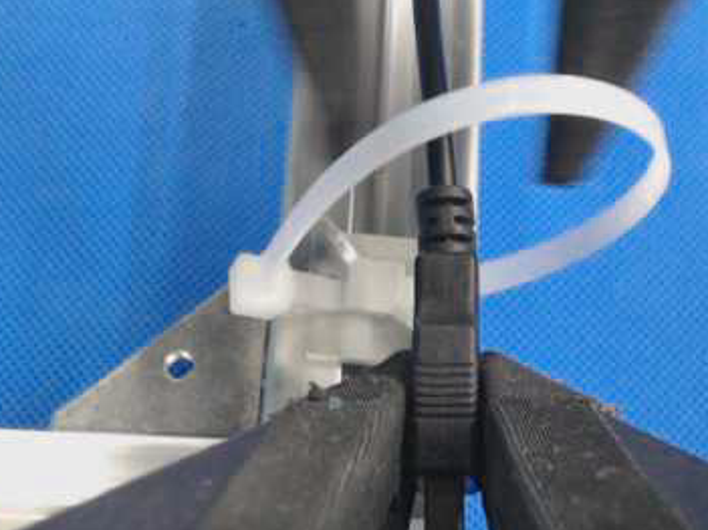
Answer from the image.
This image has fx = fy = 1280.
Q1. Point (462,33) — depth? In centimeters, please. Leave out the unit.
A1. 20.1

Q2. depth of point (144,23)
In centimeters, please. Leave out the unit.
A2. 24.0

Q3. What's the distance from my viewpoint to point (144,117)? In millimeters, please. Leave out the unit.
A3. 231

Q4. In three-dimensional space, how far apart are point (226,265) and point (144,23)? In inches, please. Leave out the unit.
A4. 2.1

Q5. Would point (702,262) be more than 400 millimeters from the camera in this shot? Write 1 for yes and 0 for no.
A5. 0

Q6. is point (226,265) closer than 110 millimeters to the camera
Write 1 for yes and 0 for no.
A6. 0

